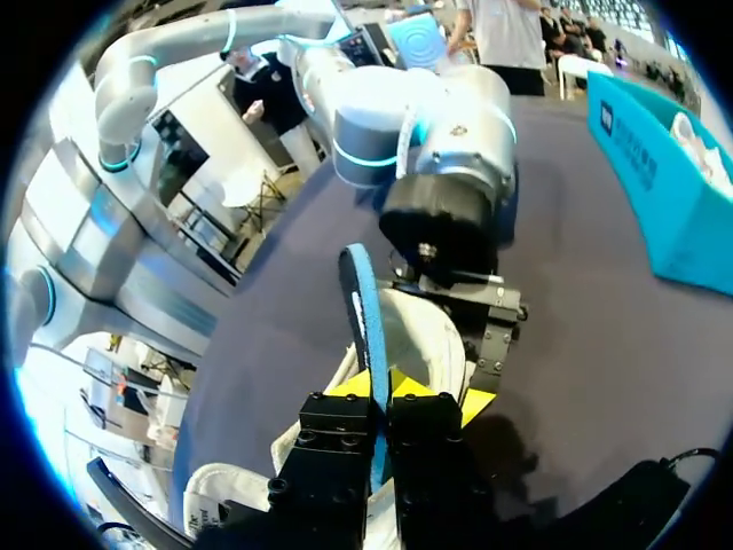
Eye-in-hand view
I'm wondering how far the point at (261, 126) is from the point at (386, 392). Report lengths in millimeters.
3279 millimeters

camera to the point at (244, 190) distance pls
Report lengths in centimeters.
194.0 centimeters

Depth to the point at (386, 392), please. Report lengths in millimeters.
94 millimeters

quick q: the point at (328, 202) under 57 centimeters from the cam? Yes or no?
yes

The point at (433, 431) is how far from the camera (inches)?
2.7 inches

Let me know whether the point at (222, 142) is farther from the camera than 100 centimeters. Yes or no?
yes

